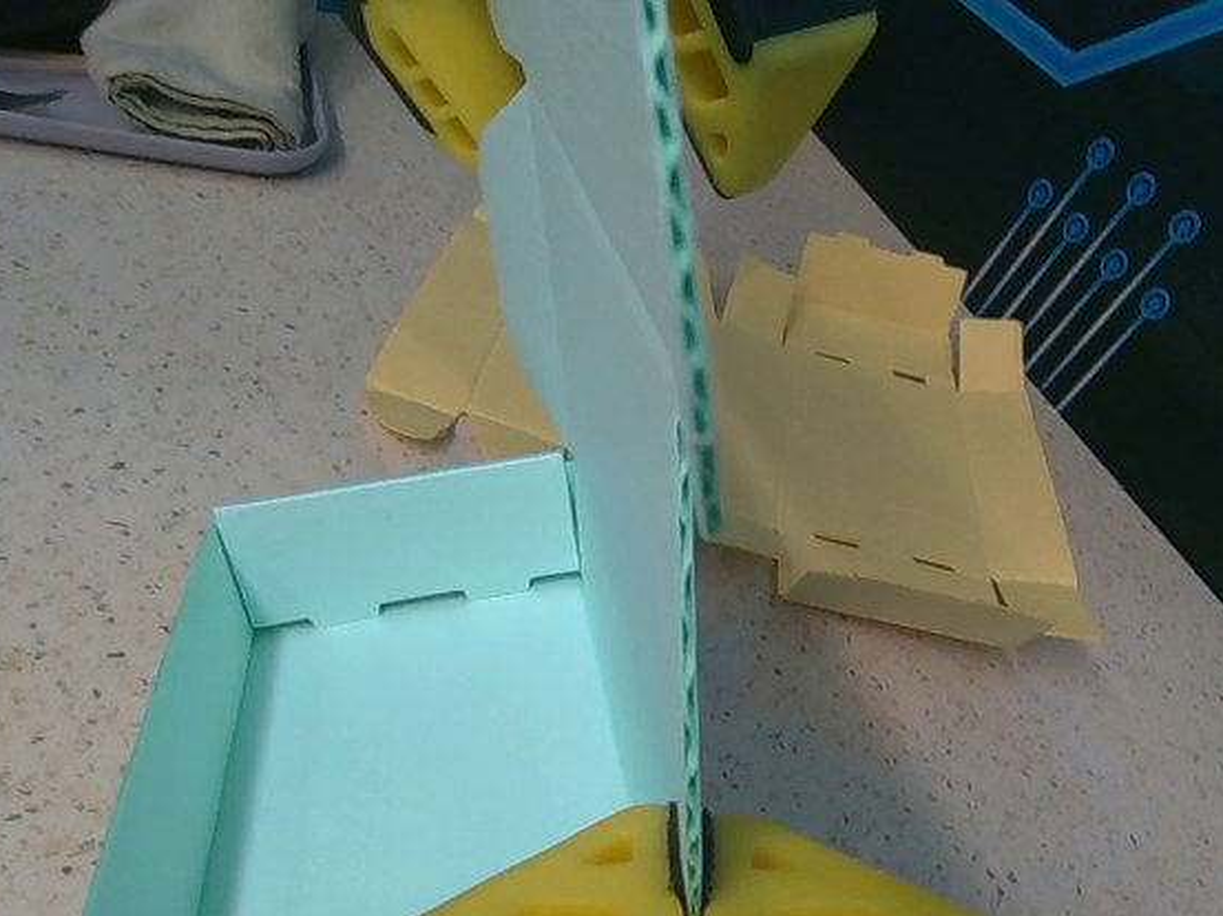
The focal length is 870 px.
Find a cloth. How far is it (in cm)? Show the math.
Position in the image: (193, 67)
Edges: (91, 75), (299, 75)
Span in the image = 299 - 91 = 208 px
Actual span ~ 9.6 cm
Distance = focal length * actual span / span in the image = 870 * 9.6 / 208 = 40.2 cm
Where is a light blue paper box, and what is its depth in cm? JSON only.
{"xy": [425, 675], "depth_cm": 25.0}
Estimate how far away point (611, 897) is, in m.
0.072
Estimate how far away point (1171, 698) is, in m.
0.408
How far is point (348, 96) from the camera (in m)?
0.483
